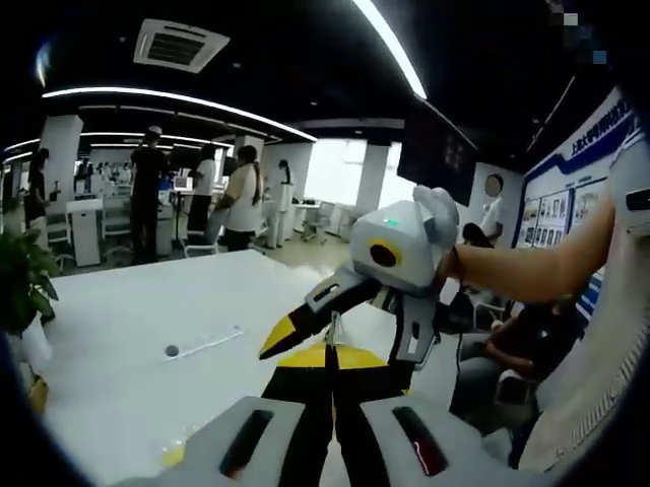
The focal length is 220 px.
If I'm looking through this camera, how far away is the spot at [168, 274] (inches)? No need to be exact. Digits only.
28
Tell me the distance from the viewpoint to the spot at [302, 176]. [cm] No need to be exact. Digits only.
601
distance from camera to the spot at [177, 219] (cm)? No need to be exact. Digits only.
286
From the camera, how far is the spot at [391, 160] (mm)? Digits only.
4779
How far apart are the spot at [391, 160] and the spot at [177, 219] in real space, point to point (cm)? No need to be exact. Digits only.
470
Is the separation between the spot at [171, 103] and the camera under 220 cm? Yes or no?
no
